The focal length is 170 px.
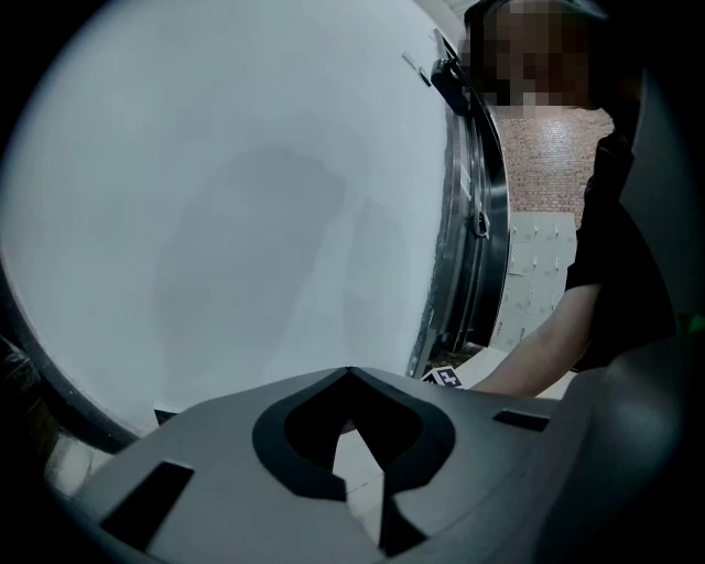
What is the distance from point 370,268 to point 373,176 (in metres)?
0.191

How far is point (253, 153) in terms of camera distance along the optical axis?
0.594ft

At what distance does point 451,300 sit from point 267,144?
143.4 centimetres

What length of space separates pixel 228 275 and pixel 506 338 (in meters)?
2.641

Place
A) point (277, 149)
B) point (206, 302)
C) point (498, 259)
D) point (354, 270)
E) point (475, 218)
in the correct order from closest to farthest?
1. point (206, 302)
2. point (277, 149)
3. point (354, 270)
4. point (475, 218)
5. point (498, 259)

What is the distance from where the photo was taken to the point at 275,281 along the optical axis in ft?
0.739

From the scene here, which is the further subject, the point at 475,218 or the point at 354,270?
the point at 475,218

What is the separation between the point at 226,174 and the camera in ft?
0.543

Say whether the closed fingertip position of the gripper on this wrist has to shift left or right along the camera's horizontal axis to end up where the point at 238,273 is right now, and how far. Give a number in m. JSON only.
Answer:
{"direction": "left", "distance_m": 0.163}

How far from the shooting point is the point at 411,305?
0.439 metres

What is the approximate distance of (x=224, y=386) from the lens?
180 millimetres

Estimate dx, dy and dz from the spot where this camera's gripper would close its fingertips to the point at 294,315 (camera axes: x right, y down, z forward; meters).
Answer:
(-0.103, 0.006, 0.137)

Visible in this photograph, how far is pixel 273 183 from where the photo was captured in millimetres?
206

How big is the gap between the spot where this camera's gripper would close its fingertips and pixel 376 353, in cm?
29.5

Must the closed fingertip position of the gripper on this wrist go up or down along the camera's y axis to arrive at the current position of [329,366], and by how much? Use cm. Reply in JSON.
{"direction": "down", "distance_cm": 11.8}

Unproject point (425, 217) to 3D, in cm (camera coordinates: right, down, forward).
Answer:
(19.8, -17.1, 43.6)

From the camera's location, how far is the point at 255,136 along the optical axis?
0.175 metres

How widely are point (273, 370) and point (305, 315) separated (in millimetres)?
104

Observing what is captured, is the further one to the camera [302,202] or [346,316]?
[346,316]

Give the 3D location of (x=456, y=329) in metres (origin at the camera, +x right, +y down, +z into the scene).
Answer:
(0.875, 0.454, 1.283)

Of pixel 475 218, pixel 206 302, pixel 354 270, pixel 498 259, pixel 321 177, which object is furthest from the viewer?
pixel 498 259

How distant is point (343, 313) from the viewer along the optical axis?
0.303 metres

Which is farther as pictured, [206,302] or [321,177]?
[321,177]

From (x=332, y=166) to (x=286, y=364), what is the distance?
342 millimetres

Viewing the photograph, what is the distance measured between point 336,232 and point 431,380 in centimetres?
38.5

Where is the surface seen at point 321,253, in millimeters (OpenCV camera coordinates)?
(-56, -39, 265)

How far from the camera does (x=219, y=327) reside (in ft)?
0.596
